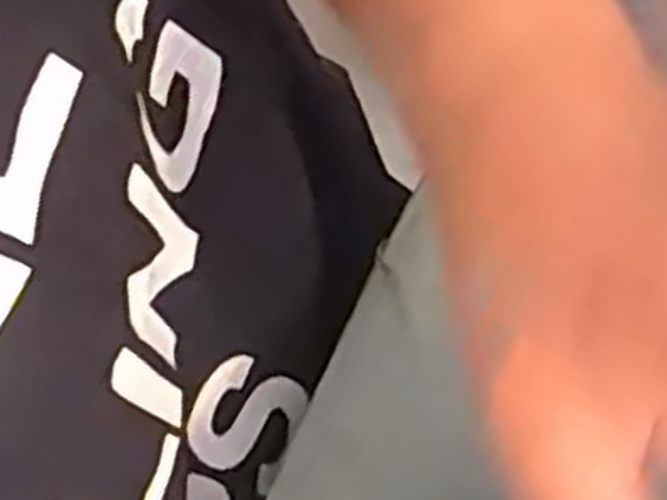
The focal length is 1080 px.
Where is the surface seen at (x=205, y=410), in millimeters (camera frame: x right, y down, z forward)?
(-39, 51, 348)

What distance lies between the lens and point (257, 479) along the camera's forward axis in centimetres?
36.8

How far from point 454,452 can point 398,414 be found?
22 millimetres

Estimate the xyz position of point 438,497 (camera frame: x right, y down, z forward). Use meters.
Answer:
(0.033, 0.076, 0.329)

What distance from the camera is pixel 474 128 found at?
0.712 ft

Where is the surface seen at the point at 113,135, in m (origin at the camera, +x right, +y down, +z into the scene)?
(-0.050, -0.026, 0.260)

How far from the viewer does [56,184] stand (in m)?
0.237

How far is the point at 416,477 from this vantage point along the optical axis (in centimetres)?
33.3

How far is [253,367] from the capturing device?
0.365 meters

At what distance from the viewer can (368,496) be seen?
1.103ft

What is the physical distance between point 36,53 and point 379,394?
0.537 feet

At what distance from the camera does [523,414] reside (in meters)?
0.204

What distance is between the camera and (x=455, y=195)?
22.1 centimetres

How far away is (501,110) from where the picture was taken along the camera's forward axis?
21.5cm
